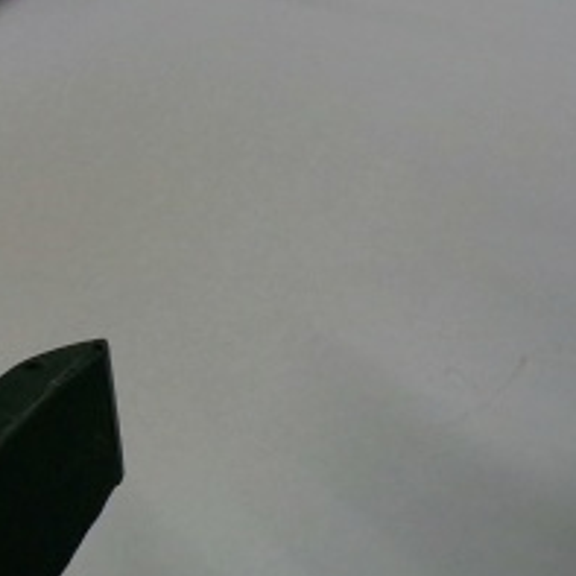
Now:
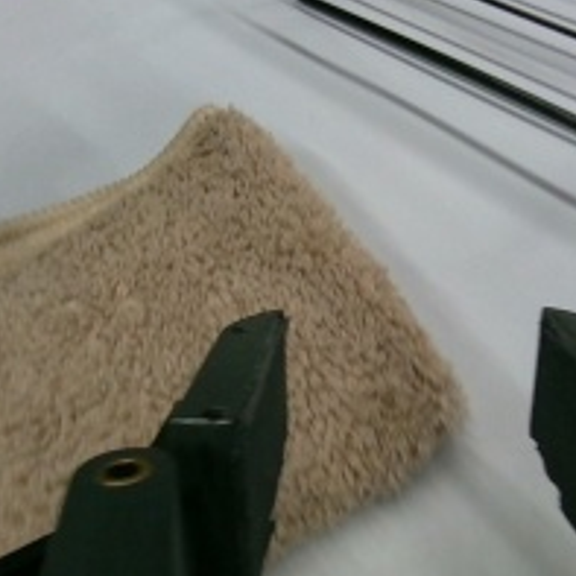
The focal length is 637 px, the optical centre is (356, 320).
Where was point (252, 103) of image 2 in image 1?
out of view
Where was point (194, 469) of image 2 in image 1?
on the gripper
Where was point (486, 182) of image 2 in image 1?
out of view
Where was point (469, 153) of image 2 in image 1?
out of view
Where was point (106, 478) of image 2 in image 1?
on the gripper
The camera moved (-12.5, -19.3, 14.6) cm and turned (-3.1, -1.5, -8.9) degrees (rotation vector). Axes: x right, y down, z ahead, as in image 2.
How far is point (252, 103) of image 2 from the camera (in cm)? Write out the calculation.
Match in image 1: out of view, so can't triangulate
Depth ≈ 23.9 cm
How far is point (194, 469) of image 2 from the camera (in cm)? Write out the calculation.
Match in image 1: it moves with the camera, so can't triangulate
Depth ≈ 7.1 cm
